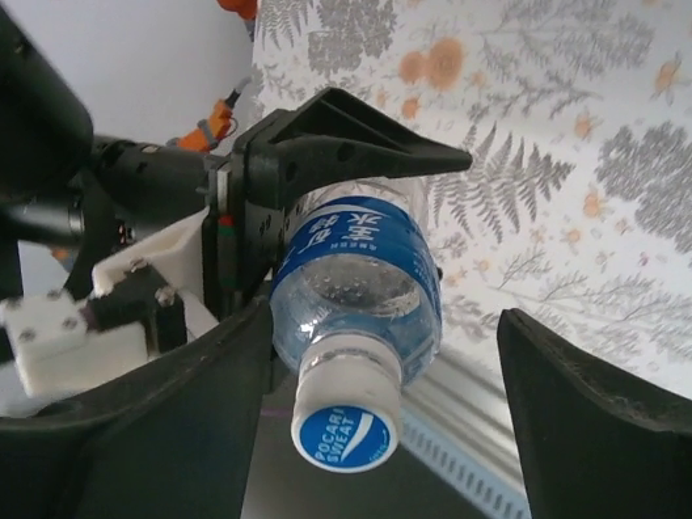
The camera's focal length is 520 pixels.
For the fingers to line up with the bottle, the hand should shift 0.010 m left.
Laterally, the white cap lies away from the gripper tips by 0.010 m left.
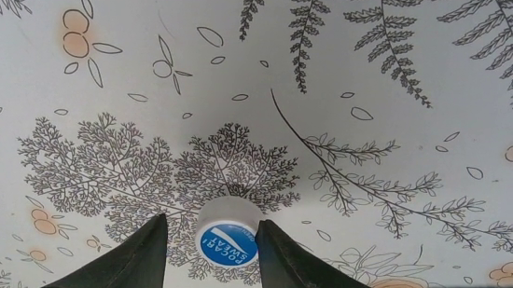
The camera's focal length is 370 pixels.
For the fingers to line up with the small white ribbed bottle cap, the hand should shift 0.007 m right.
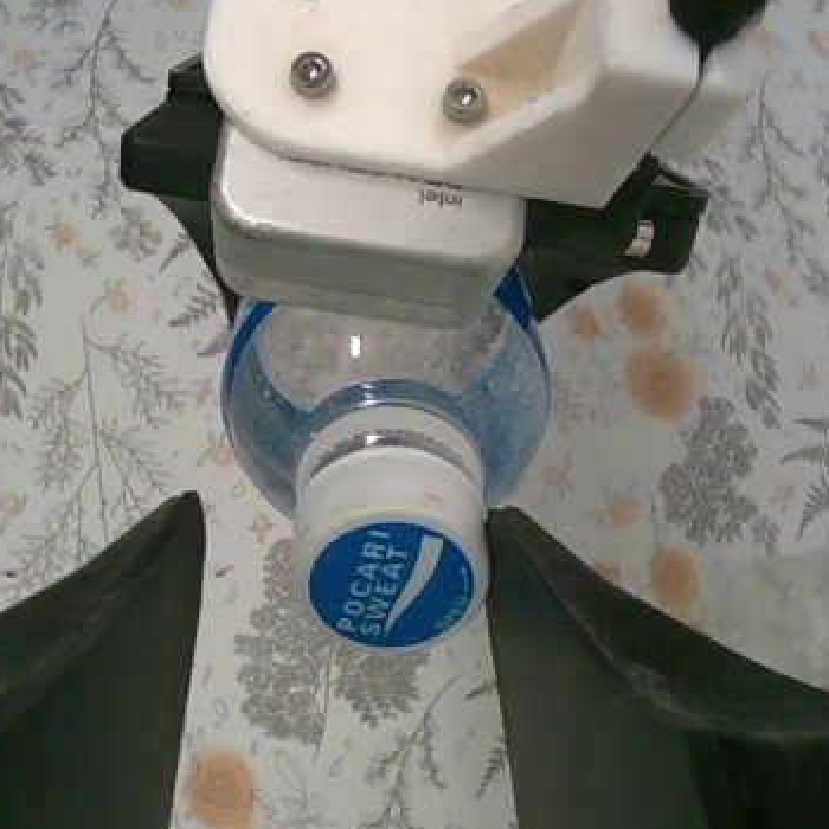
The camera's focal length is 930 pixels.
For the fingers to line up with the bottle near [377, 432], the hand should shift 0.006 m right.
